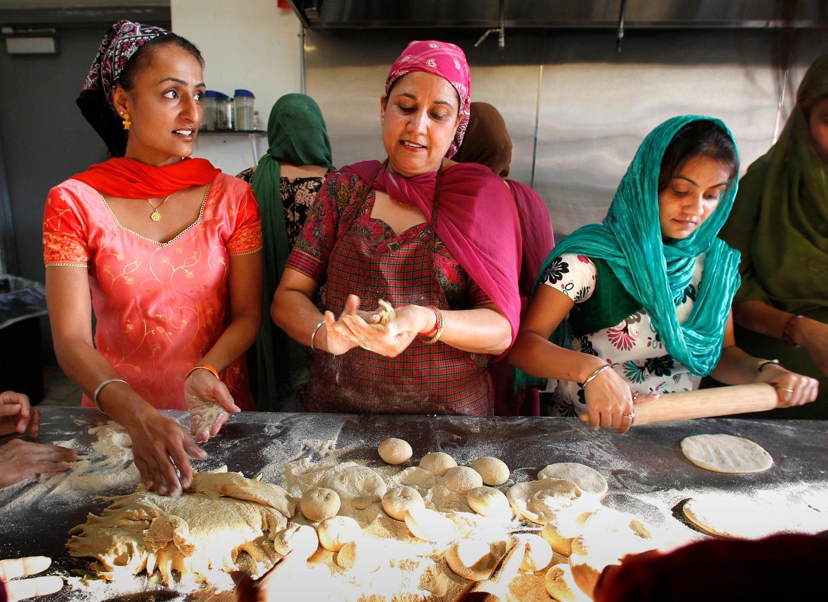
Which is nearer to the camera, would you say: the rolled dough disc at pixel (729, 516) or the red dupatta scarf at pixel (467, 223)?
I'd say the rolled dough disc.
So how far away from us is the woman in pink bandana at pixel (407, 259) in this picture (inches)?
It's roughly 52.0 in from the lens.
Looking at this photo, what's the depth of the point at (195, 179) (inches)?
Maybe 56.8 in.
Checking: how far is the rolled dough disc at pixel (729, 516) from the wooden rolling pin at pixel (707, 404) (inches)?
Estimated: 10.2 in.
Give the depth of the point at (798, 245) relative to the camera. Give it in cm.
That's 155.4 cm.
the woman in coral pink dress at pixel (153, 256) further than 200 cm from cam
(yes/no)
no
